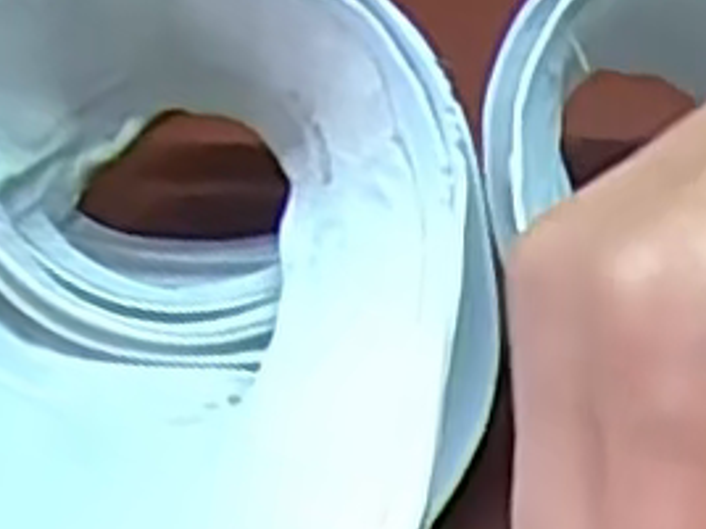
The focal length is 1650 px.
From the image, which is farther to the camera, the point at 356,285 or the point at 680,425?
the point at 356,285

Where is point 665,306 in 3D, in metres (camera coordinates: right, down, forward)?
(0.031, 0.004, 0.161)

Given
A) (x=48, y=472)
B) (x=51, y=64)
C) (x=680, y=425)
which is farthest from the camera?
(x=51, y=64)

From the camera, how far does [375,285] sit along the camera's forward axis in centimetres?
32.7

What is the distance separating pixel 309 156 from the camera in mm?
370

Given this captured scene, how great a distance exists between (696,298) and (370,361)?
158 mm

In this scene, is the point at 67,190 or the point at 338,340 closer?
the point at 338,340

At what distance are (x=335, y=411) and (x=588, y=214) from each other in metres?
0.141

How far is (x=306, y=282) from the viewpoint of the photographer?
1.142 feet

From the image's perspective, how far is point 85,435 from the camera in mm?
308

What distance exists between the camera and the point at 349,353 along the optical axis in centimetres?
32.0

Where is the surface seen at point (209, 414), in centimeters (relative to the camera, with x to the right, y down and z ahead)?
(-2.8, 2.9, 32.5)

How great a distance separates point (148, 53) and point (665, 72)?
4.92 inches

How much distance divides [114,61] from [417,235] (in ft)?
0.292

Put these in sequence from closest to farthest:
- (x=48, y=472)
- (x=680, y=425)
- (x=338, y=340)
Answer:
1. (x=680, y=425)
2. (x=48, y=472)
3. (x=338, y=340)

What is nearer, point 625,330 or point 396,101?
point 625,330

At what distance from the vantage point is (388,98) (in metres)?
0.342

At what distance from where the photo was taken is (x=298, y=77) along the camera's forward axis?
36.9 cm

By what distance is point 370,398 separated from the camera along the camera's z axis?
308 millimetres

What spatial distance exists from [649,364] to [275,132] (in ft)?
0.760

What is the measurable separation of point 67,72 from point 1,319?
5.6 cm

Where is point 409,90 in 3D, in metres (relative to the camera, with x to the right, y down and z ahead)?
(0.012, -0.035, 0.336)

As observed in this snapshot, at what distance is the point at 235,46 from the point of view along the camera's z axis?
0.375 metres
